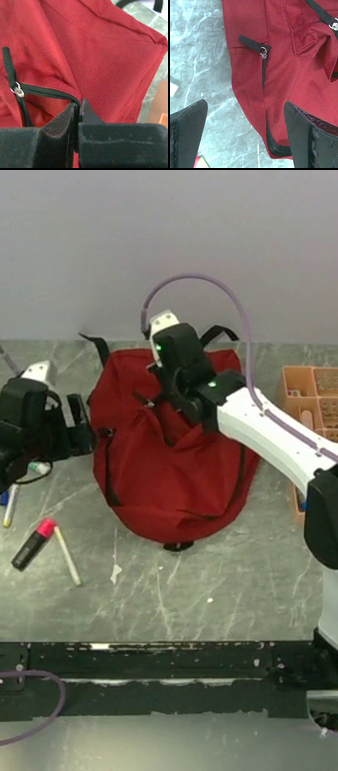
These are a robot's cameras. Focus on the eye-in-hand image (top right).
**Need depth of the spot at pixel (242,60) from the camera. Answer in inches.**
approx. 9.1 in

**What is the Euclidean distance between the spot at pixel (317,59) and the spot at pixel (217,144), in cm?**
approx. 22.6 cm

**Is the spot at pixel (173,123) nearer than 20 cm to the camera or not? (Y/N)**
Y

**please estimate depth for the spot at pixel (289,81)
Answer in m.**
approx. 0.216 m

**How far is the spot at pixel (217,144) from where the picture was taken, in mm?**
approx. 270 mm

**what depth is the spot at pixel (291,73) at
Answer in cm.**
approx. 21.4 cm

